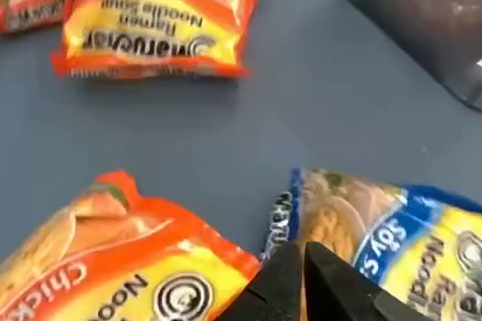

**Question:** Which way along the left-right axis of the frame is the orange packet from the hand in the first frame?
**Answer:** Left

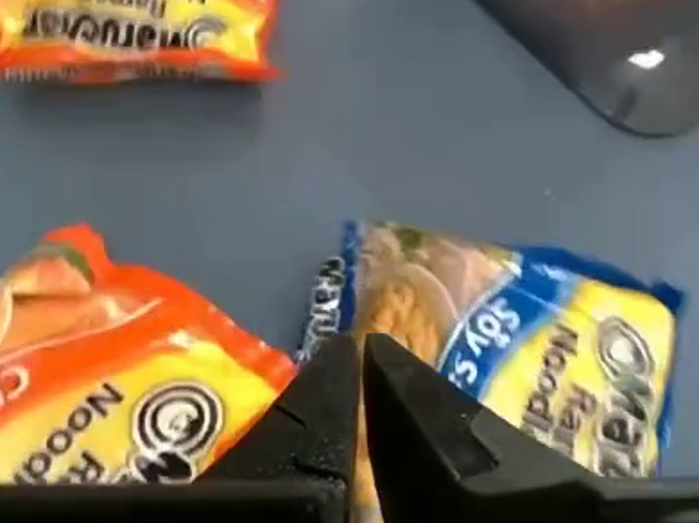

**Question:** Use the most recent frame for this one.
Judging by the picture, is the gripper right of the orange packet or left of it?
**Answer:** Right

